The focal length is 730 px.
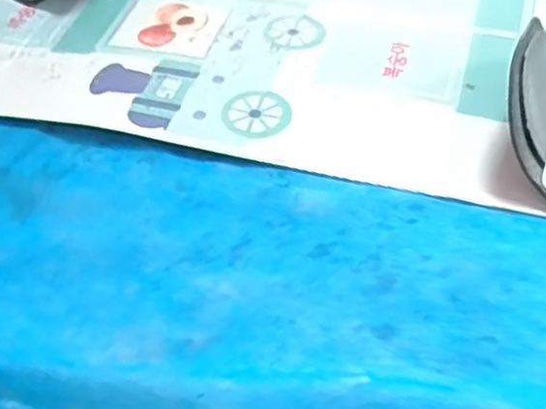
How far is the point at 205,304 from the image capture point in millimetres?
336

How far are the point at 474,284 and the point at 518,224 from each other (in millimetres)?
47

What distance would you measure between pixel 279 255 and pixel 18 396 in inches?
5.45

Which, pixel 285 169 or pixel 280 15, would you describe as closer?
pixel 285 169

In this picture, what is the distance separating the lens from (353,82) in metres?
0.444

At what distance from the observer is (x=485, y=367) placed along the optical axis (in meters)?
0.313

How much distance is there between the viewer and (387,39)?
0.472 meters

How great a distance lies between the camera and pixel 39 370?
1.010 ft

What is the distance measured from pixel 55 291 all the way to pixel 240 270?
0.092m

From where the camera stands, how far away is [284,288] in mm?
343

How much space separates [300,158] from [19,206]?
0.509 feet

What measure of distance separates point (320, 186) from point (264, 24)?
149mm

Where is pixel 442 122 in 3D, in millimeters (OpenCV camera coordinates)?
(95, -45, 420)

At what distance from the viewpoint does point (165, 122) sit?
41.8 cm

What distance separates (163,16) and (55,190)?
6.29 inches

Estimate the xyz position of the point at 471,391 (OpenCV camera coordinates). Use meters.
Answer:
(0.080, 0.077, 0.295)

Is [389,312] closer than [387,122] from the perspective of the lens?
Yes

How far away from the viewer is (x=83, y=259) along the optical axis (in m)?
0.361

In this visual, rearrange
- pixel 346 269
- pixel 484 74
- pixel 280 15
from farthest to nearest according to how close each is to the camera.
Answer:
pixel 280 15 → pixel 484 74 → pixel 346 269

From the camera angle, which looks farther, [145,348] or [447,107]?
[447,107]

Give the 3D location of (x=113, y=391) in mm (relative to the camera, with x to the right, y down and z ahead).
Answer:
(-68, 80, 299)

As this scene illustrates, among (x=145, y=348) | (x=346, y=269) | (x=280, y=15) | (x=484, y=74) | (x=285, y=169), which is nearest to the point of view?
(x=145, y=348)

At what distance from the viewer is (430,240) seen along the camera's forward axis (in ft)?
1.189
